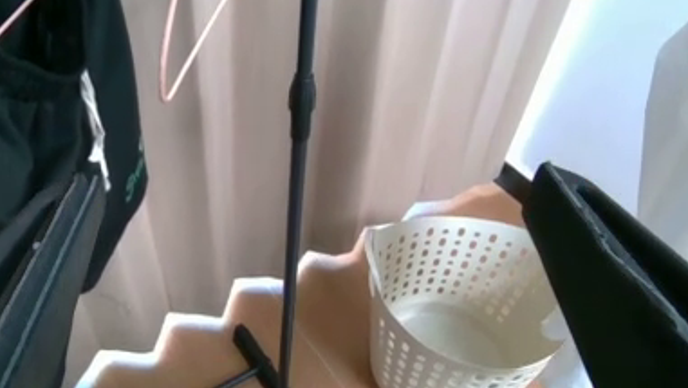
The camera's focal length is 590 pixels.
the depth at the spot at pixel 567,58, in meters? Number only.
1.606

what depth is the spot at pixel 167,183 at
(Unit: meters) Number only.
1.085

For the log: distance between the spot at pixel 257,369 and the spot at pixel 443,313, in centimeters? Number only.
48.2

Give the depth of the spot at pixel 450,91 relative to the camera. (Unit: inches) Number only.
58.1

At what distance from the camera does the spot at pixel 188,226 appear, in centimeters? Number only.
119.1

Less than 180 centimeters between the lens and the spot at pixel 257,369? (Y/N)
Y

